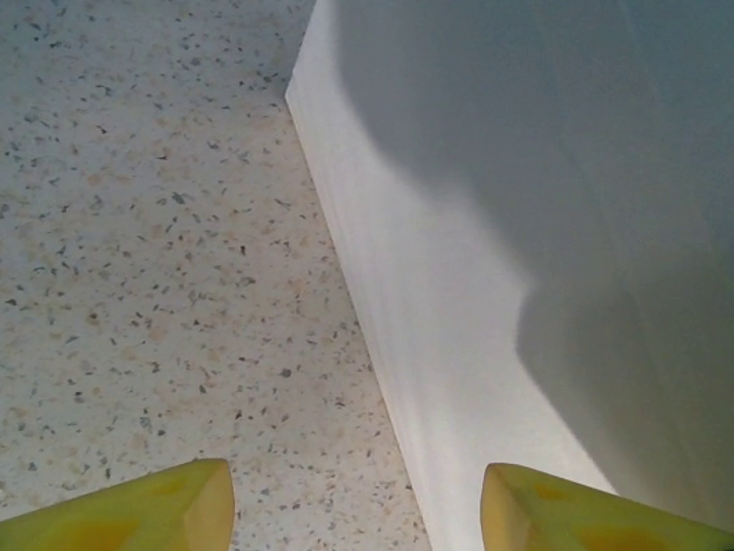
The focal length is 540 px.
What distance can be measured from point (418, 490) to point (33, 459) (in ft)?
0.429

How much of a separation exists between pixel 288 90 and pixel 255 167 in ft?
0.121

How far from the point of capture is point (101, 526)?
6.9 centimetres

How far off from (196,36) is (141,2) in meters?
0.023

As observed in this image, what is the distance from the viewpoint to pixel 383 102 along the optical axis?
0.147 meters

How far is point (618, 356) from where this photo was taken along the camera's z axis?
0.091 metres

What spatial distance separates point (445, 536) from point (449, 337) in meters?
0.085

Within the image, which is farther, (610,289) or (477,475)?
(477,475)

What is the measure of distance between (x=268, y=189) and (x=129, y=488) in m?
0.150

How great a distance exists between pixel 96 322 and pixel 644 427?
0.512ft

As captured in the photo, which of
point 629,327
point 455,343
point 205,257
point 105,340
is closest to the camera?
point 629,327

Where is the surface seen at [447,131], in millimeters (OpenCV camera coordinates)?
(18, -32, 123)

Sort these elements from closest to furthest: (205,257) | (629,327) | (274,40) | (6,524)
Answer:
(6,524) < (629,327) < (205,257) < (274,40)

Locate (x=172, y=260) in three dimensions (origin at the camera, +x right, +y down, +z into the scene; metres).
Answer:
(-0.068, -0.005, 0.186)

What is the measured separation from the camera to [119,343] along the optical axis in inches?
6.75

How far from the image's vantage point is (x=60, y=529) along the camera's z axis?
0.066 metres

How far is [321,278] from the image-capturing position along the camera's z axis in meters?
0.213

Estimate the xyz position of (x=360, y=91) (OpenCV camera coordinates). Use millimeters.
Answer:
(-2, -54, 159)

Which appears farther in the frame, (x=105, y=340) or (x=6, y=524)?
(x=105, y=340)

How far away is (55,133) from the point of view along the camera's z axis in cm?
17.8

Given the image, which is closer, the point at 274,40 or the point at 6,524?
the point at 6,524

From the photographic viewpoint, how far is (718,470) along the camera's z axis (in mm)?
78

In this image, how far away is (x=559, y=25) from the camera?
0.286 ft
